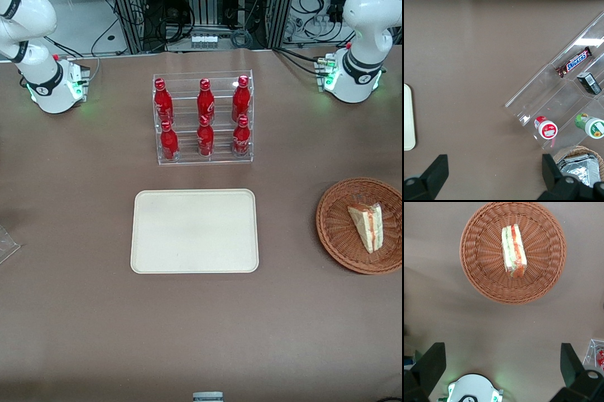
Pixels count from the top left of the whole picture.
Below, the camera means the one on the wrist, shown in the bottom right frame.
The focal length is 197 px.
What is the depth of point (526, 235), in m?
0.568
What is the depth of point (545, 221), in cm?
53.5
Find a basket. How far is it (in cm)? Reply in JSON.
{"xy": [477, 250], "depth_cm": 58.2}
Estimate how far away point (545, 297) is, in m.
0.630
